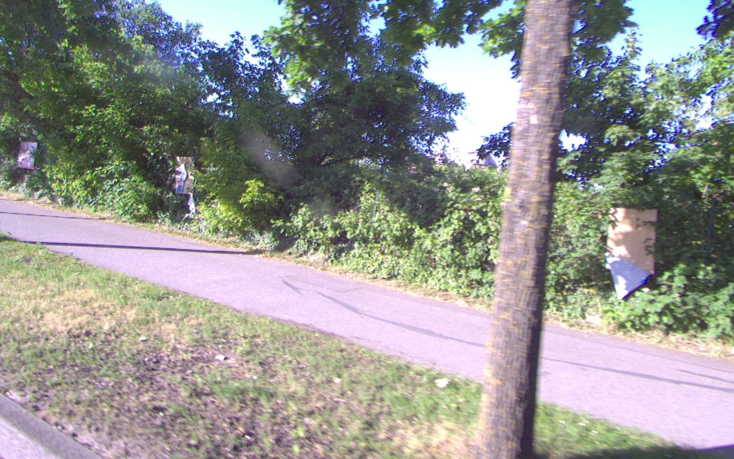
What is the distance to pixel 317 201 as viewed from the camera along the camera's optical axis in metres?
9.89

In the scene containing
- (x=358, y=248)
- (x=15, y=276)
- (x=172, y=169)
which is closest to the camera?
(x=15, y=276)

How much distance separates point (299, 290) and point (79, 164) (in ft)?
31.8

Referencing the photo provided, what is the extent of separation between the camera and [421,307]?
286 inches

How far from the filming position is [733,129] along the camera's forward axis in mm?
7456

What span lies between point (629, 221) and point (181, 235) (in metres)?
9.15

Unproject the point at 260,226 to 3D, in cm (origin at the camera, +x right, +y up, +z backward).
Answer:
(-229, 6, -1087)

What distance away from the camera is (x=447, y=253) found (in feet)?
26.5

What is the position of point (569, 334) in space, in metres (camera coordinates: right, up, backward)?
(2.63, -1.30, -6.42)

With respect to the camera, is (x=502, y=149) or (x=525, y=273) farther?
(x=502, y=149)

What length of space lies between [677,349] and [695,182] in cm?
326

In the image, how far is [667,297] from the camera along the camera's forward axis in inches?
251

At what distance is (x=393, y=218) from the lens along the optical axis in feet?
29.1

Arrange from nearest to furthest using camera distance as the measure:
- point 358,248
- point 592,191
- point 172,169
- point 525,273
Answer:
point 525,273 → point 592,191 → point 358,248 → point 172,169

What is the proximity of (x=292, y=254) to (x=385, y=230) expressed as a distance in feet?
7.11

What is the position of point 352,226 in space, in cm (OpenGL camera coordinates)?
(-28, 6, -941)

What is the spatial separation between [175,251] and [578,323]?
710 centimetres

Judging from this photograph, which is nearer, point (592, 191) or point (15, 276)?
point (15, 276)

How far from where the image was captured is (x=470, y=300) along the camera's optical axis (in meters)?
7.85

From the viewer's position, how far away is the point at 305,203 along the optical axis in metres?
10.3

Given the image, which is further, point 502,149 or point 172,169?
point 172,169

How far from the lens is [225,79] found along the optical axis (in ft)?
39.2

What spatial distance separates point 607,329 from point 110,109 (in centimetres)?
1305
